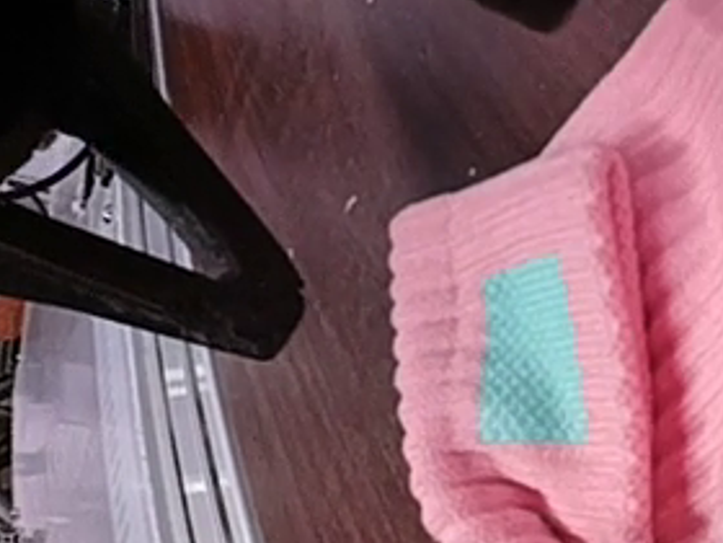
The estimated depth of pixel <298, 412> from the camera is 20.2 cm.
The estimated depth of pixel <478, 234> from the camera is 11.3 cm.
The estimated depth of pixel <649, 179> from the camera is 9.7 cm.
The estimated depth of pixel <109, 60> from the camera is 15.7 cm.
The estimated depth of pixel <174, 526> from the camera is 28.2 cm.
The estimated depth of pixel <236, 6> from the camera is 30.9 cm.
